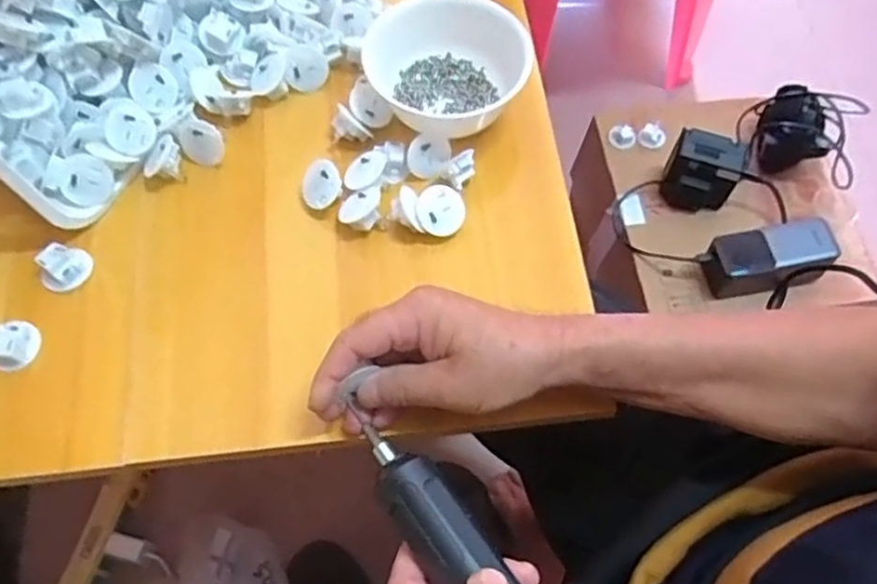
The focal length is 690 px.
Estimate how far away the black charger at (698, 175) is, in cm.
79.2
